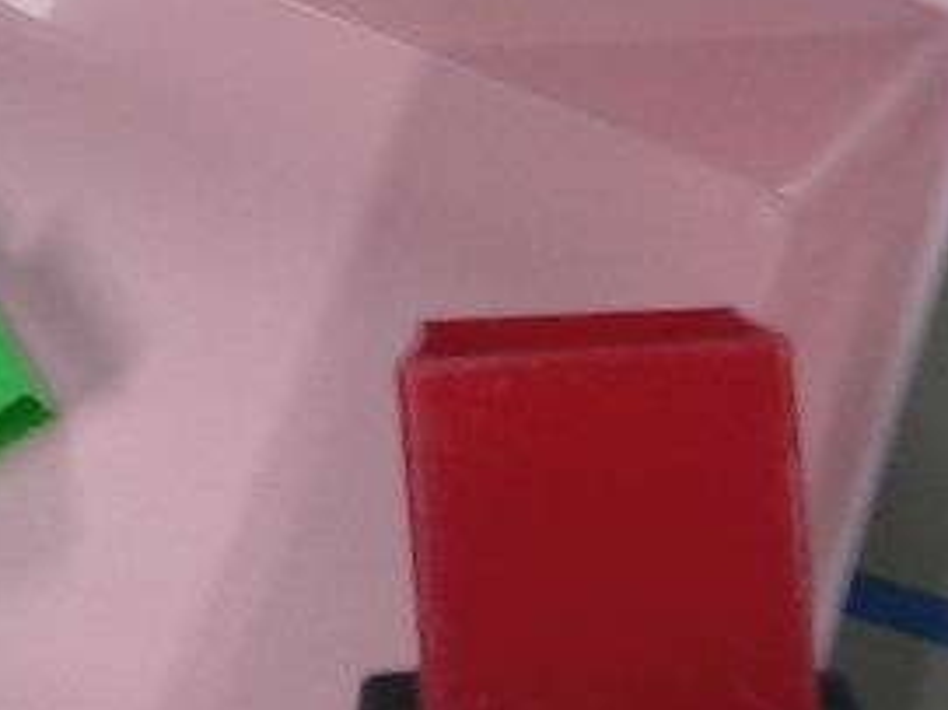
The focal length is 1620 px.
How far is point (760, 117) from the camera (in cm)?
35.2
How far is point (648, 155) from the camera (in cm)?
38.2
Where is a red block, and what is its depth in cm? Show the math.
Pixel: (610, 564)
Edges: (423, 678), (814, 652)
Apparent size = sqrt((814 - 423)^2 + (678 - 652)^2) = 392 px
True size ≈ 3.2 cm
Depth = focal length * true size / apparent size = 1620 * 3.2 / 392 = 13.2 cm
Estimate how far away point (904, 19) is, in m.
0.294
